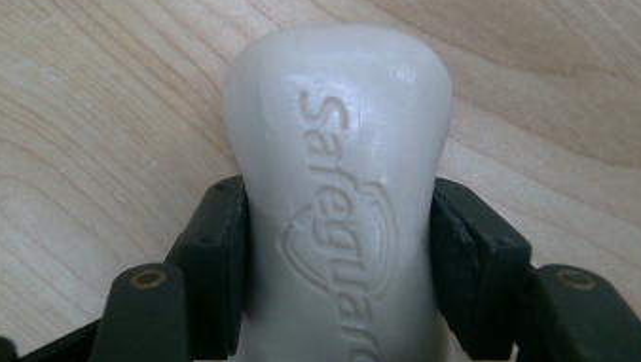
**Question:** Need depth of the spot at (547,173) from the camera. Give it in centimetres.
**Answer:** Around 11.2 cm.

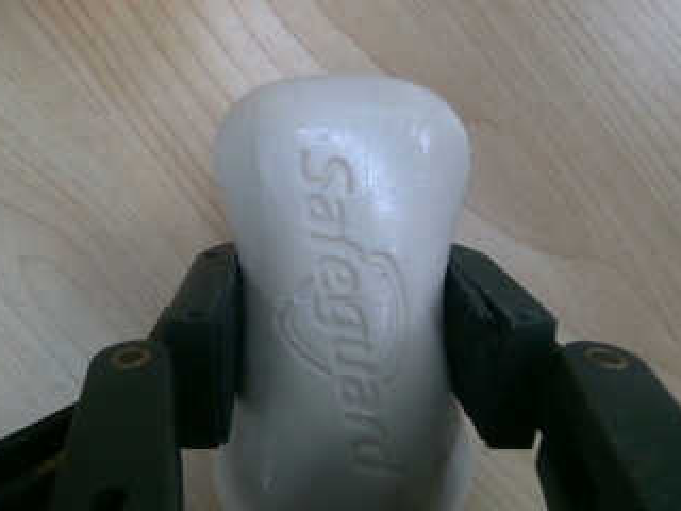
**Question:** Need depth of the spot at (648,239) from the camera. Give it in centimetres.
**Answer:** Around 14.7 cm.

